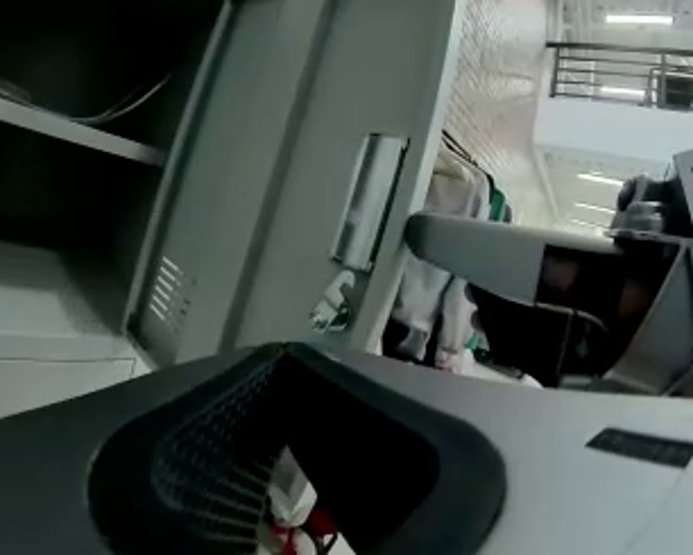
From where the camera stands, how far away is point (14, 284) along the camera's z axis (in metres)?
0.301

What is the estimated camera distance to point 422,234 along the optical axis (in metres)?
0.154

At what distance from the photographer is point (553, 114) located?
12.830ft

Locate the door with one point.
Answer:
[329, 127]

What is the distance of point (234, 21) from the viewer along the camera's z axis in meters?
0.278

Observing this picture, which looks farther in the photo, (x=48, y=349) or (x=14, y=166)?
(x=14, y=166)

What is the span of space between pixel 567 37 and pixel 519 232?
6.112 m

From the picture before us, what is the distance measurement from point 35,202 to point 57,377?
1.249 feet

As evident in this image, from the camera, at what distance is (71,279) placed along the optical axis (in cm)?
38.4

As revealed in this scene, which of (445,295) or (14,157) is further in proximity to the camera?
(445,295)

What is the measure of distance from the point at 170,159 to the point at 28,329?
8.85 inches

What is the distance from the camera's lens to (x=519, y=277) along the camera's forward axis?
14.4cm

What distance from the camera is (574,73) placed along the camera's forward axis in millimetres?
3823

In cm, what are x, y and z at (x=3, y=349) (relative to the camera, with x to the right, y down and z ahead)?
(-30.9, 9.4, 23.7)

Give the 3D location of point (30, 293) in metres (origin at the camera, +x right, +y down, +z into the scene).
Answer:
(-0.354, 0.044, 0.305)

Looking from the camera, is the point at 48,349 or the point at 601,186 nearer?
the point at 48,349

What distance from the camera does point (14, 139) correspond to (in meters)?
0.384

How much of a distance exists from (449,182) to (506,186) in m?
2.729
